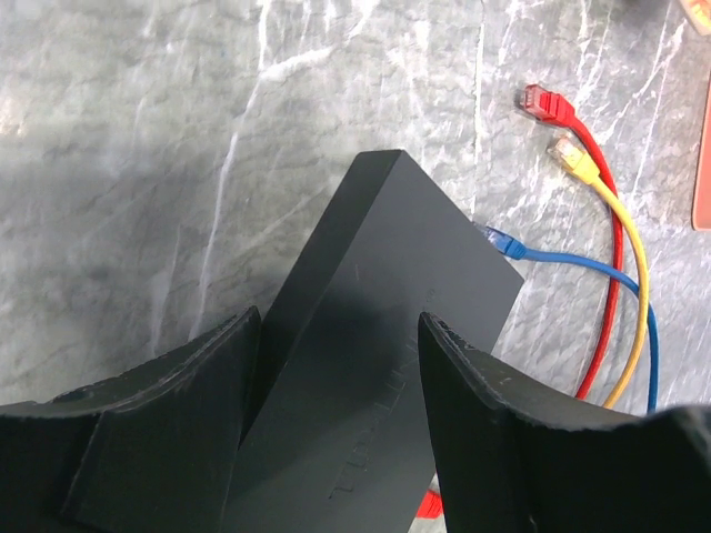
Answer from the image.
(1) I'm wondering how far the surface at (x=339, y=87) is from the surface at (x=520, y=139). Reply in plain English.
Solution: The distance is about 0.116 m.
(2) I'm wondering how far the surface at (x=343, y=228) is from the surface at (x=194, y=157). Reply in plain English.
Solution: The distance is about 0.052 m.
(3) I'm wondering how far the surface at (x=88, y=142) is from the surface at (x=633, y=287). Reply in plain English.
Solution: The distance is about 0.351 m.
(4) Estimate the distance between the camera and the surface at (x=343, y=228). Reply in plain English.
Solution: About 0.150 m from the camera.
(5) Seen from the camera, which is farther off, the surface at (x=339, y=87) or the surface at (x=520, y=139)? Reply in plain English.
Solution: the surface at (x=520, y=139)
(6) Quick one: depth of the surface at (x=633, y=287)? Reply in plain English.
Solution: 0.321 m, roughly.
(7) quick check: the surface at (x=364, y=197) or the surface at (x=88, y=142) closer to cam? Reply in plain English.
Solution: The surface at (x=88, y=142).
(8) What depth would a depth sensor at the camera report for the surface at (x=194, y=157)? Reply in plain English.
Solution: Looks like 0.133 m.
